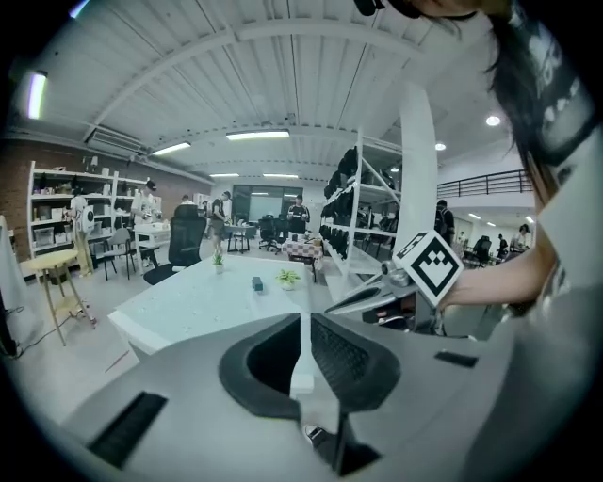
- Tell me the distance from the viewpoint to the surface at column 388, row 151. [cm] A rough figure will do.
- 118 centimetres
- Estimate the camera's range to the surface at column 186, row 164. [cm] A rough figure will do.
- 390 centimetres
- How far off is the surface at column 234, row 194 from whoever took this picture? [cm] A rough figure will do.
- 450 centimetres
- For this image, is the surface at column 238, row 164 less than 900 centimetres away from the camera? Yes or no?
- yes
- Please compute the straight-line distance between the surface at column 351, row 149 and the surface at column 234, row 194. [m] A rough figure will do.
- 4.42 metres
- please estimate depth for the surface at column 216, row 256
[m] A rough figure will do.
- 0.64 metres
